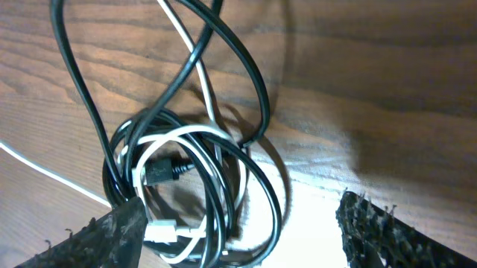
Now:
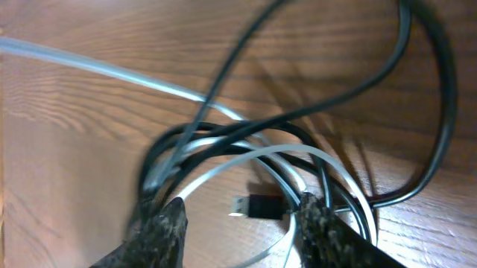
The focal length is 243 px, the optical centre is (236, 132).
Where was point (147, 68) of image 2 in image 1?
out of view
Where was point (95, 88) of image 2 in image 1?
out of view
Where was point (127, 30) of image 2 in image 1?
out of view
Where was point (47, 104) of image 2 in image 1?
out of view
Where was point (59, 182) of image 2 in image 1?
out of view
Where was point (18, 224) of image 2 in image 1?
out of view
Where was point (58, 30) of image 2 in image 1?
out of view
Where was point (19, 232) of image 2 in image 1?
out of view
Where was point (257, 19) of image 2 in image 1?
out of view
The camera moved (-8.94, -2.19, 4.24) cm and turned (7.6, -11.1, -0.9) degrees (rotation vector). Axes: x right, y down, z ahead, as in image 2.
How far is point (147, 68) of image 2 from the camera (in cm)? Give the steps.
Match in image 1: out of view, so can't triangulate
Depth by eye ≈ 23.6 cm
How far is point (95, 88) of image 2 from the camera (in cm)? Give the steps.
Match in image 1: out of view, so can't triangulate
Depth by eye ≈ 30.4 cm
